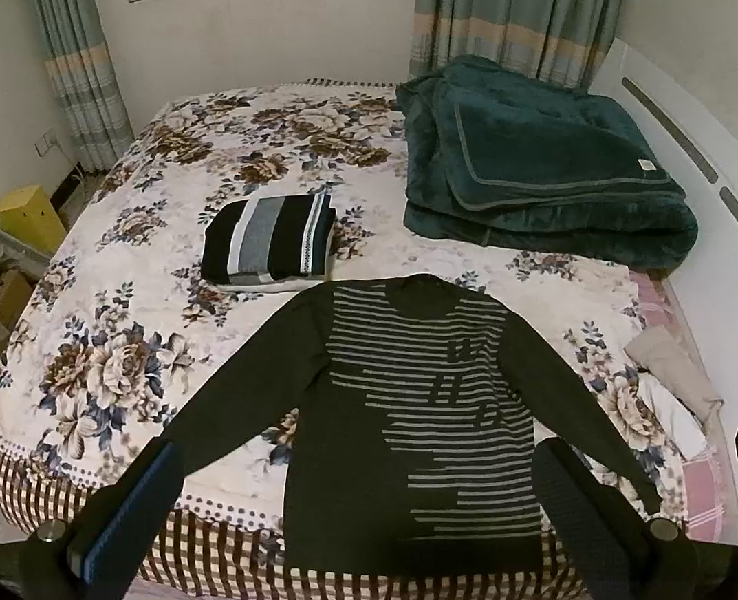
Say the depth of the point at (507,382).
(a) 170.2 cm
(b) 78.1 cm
b
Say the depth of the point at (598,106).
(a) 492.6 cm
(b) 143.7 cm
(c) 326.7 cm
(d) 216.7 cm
b
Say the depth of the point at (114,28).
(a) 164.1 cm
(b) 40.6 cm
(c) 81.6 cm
a
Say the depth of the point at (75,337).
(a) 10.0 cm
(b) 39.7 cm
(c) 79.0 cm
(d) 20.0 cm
c
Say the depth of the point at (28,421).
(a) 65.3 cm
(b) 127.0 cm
a
